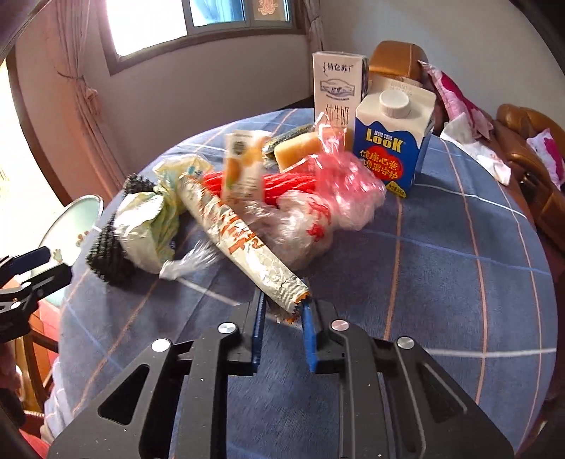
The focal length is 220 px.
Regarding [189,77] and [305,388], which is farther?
[189,77]

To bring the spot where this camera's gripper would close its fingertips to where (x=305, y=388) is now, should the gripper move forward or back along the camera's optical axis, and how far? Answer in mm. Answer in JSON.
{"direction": "back", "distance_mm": 26}

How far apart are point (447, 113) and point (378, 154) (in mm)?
1122

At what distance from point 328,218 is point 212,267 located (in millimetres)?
97

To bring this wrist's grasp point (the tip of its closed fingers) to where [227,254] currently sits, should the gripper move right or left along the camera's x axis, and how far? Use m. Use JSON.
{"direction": "left", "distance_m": 0.032}

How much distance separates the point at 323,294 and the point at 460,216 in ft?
0.570

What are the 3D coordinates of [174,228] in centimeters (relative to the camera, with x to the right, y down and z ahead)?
(-9.4, -0.3, 17.8)

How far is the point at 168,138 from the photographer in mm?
1148

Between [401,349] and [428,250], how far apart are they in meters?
0.128

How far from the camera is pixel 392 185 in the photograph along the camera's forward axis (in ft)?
0.663

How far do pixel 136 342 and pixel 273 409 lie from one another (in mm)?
111

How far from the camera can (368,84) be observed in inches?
6.78

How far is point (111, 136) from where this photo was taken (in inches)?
29.76

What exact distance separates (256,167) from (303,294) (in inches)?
4.07

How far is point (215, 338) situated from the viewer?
70mm

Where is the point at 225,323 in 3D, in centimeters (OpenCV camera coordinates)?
(-2.1, 3.7, 7.9)

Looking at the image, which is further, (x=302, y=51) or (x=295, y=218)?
(x=302, y=51)

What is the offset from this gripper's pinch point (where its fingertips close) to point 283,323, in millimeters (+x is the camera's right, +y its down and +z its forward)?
(2, 24, 5)

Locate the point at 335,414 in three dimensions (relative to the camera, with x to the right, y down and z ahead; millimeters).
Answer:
(32, 106, 90)

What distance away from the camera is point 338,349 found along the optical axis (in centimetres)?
7.2

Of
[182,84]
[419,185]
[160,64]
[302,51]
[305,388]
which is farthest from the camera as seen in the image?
[302,51]

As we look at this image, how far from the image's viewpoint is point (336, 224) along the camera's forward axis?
0.486 feet

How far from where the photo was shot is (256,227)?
0.482ft

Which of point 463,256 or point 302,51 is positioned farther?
point 302,51

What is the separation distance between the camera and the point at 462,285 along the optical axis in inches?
4.98

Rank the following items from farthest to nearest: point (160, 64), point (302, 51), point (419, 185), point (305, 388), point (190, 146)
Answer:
point (302, 51), point (160, 64), point (190, 146), point (419, 185), point (305, 388)

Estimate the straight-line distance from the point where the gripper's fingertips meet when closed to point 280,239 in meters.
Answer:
0.033
